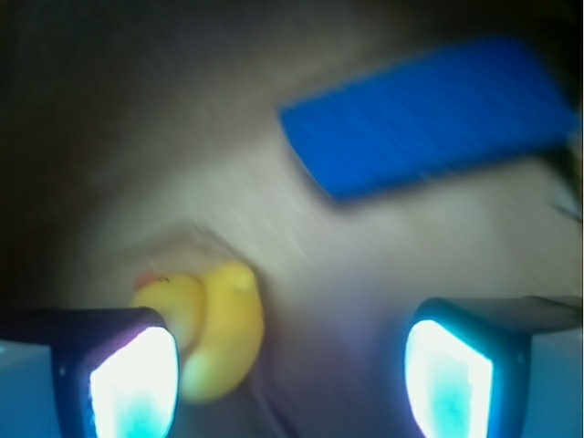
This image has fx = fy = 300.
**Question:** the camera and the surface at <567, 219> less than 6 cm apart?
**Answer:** no

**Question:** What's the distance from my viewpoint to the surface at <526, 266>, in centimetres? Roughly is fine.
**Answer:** approximately 8 cm

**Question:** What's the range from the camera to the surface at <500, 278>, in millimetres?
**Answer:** approximately 86 mm

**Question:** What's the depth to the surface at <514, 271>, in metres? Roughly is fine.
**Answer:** approximately 0.09 m

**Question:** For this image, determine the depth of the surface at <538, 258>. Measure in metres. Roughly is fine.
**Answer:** approximately 0.08 m

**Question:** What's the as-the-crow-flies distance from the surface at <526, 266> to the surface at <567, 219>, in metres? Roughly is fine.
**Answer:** approximately 0.02 m

